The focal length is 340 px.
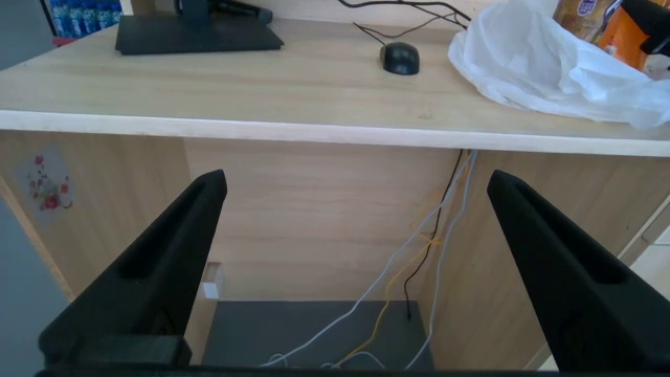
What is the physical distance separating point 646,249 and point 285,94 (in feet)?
1.753

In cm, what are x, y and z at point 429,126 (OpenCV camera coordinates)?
(9.7, -7.1, 35.3)

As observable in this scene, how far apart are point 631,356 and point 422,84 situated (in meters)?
0.419

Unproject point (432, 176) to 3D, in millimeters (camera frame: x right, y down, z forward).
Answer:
(263, -49, 927)

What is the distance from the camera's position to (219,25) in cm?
54.6

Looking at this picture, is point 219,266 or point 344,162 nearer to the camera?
point 344,162

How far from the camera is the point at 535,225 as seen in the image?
104 mm

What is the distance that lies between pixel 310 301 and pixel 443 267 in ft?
1.622

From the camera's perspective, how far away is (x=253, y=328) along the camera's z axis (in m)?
1.170

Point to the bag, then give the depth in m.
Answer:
(523,63), 0.377 m

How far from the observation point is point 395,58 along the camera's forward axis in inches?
18.42

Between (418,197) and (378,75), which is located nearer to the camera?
(378,75)

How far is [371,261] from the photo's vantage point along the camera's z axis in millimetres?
1148

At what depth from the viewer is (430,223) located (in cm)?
102.4

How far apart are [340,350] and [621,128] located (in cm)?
99.8

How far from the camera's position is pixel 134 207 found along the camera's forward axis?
652mm

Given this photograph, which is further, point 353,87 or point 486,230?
point 486,230

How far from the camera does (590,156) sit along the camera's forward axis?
54.2 cm

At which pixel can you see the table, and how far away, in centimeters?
(313, 100), 38.5 centimeters
